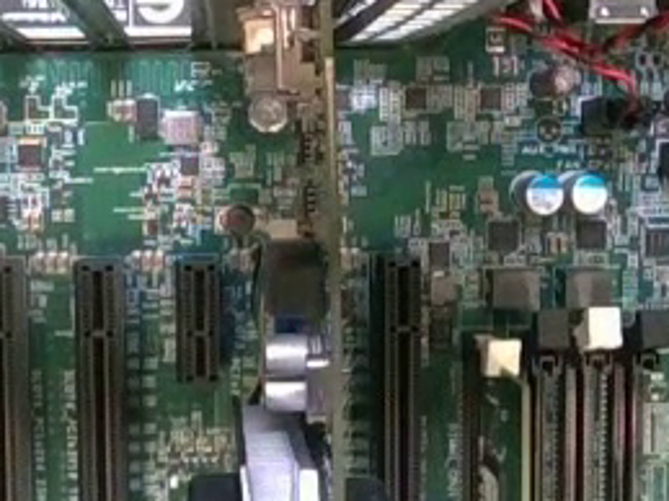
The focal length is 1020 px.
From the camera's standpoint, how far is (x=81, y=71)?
8.06 inches

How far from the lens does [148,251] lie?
21.0 centimetres

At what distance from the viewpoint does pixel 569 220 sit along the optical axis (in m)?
0.221

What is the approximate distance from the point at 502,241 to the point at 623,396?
41mm

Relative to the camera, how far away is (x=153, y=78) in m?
0.207

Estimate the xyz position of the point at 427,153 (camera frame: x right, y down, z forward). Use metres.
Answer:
(0.019, -0.020, 0.216)

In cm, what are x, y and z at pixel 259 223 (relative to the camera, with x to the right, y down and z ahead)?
(-1.6, -0.6, 21.3)

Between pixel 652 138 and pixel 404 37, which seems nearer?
pixel 404 37

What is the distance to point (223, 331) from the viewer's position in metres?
0.214

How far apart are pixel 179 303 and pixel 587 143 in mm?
92

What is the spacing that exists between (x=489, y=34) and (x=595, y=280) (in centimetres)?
5.6

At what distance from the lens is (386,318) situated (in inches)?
8.39

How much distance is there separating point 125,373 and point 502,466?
82mm

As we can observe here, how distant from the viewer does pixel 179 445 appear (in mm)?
215

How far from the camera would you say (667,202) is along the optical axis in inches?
8.81

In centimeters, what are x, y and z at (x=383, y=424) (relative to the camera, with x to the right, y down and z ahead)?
(1.0, 3.6, 21.6)

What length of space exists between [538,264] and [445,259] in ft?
0.065

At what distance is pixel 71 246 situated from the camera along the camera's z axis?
20.8 cm
